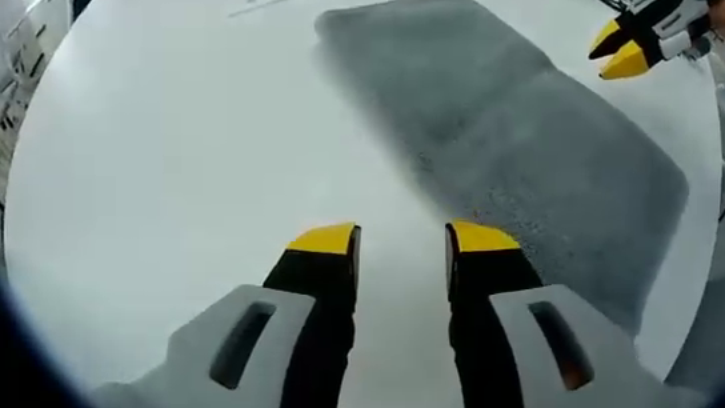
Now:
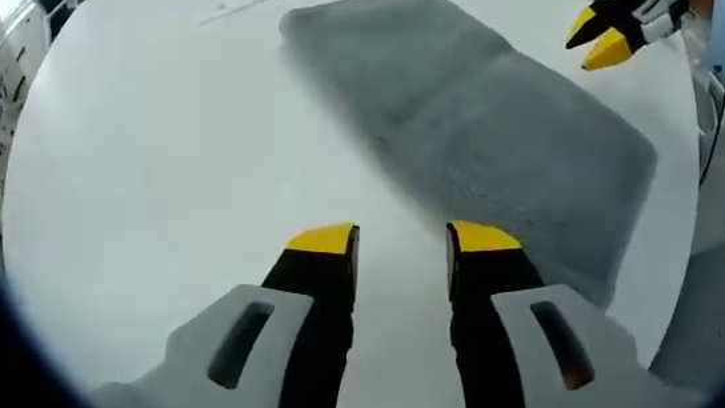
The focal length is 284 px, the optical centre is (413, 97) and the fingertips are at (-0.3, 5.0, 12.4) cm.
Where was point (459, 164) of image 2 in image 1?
[505, 188]
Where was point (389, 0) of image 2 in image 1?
[431, 6]
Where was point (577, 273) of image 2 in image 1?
[609, 304]
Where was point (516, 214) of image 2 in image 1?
[560, 244]
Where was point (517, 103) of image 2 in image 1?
[559, 124]
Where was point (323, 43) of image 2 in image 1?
[361, 45]
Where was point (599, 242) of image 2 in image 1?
[629, 273]
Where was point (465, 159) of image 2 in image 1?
[512, 182]
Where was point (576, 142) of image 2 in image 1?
[613, 168]
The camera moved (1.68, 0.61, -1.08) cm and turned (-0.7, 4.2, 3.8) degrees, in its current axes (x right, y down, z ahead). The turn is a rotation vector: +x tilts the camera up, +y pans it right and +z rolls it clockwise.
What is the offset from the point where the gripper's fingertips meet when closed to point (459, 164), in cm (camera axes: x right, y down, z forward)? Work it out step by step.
In image 1: (505, 188)
Lens distortion: too large to triangulate
Depth by eye ≈ 17.3 cm
Right of the camera ≈ 2.9 cm
Down from the camera ≈ 4.2 cm
From the fingertips = (right, down, depth) - fingertips = (2.9, 4.2, 17.3) - (-0.3, 5.0, 12.4) = (3.2, -0.8, 4.9) cm
Is that point where the fingertips would close? no
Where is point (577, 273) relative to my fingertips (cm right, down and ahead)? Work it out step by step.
In image 1: (609, 304)
Lens distortion: too large to triangulate
Depth by eye ≈ 12.2 cm
Right of the camera ≈ 9.6 cm
Down from the camera ≈ 10.3 cm
From the fingertips = (right, down, depth) - fingertips = (9.6, 10.3, 12.2) - (-0.3, 5.0, 12.4) = (9.9, 5.3, -0.2) cm
Is that point where the fingertips would close? no
